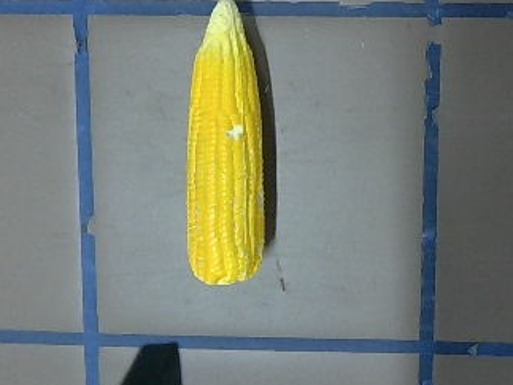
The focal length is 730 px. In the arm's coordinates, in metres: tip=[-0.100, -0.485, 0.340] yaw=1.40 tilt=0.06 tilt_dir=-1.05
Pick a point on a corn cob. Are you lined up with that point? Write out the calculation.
Corn cob: pixel (223, 137)
Spot straight below the gripper: (382, 106)
Error right in the image ≈ -0.103 m
Error up in the image ≈ -0.015 m
Image right, in the arm's axes = (cos(yaw), sin(yaw)) = (cos(1.40), sin(1.40)) = (0.170, 0.985)
Image up, in the arm's axes = (-sin(yaw), cos(yaw)) = (-0.985, 0.170)
Move = error right · image right + error up · image up = -0.103 · (0.170, 0.985) + (-0.015) · (-0.985, 0.170) = (-0.003, -0.104) m
New position = tip + move = (-0.100, -0.485) + (-0.003, -0.104) = (-0.103, -0.589) m
Distance to move = √((-0.003)² + (-0.104)²) = 0.104 m
Lined up (within 0.02 m)? 0.104 ≥ 0.02, so no
